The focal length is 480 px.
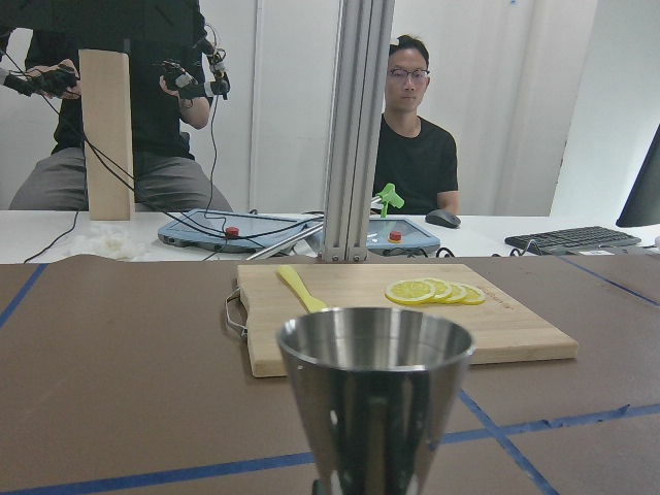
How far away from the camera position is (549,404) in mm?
411

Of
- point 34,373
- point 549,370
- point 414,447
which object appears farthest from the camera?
point 549,370

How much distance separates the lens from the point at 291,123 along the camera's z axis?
2550 mm

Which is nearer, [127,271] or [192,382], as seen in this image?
[192,382]

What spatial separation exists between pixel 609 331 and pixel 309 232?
2.107 ft

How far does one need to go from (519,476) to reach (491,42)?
2.735 m

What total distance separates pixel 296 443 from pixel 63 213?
1111mm

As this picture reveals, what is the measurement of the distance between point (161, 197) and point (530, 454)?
136.8cm

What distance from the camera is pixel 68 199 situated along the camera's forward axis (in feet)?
4.267

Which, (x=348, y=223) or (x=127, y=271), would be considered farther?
(x=348, y=223)

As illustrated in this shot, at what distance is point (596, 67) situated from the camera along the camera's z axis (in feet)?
7.125

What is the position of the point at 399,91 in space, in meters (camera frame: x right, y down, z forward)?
(0.247, -0.570, 1.718)

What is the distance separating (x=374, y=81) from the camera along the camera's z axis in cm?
63.4

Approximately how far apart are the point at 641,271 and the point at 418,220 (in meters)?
0.735

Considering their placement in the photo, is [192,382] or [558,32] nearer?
[192,382]

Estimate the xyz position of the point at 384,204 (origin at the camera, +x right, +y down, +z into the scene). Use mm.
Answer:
(150, -127, 1341)

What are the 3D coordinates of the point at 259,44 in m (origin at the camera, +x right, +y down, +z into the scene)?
(-0.353, -1.019, 2.380)

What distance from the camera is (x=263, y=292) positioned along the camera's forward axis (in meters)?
0.543

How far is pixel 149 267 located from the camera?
634mm

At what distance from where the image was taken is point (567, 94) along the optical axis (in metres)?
2.265

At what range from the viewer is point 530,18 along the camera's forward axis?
7.897ft

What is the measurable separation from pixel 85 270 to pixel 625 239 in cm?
136.1

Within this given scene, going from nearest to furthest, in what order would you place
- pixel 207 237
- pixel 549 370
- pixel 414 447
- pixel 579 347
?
pixel 414 447 < pixel 549 370 < pixel 579 347 < pixel 207 237
